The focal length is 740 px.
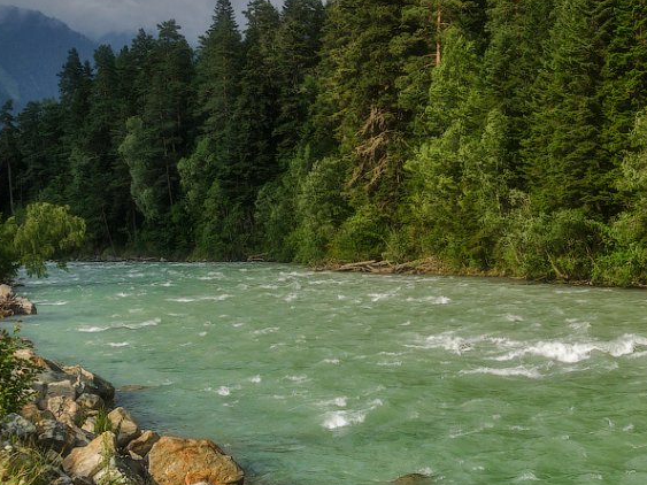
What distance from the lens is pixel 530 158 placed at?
44.8 m

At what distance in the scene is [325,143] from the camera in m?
71.7

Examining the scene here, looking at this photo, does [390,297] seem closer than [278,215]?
Yes

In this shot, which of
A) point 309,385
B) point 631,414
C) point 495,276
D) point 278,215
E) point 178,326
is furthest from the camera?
point 278,215

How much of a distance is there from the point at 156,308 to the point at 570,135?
24.0 m

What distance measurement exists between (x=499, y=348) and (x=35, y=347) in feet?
49.1

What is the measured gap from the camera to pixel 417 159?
5305cm

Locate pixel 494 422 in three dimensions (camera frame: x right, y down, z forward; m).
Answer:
(3.39, 3.52, 14.56)

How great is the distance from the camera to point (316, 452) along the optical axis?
13990mm

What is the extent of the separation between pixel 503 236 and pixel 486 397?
28.9 m

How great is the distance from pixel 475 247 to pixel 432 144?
324 inches

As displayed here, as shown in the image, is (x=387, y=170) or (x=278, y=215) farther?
(x=278, y=215)

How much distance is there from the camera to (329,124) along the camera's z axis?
2793 inches

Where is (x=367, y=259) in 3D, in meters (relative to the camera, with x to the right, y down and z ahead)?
(3.63, 1.25, 59.29)

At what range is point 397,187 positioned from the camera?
191 feet

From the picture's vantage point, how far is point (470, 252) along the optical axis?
4864 cm

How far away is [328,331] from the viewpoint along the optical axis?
2644cm

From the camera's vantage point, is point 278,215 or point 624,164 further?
point 278,215

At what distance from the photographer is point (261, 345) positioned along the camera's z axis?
2457 cm

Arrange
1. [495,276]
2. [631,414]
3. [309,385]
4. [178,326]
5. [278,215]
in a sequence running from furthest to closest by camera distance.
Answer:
[278,215], [495,276], [178,326], [309,385], [631,414]

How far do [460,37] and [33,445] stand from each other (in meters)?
47.6

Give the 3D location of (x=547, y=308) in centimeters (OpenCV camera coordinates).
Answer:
(902, 268, 2904)

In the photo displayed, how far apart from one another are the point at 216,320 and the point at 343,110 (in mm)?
37531
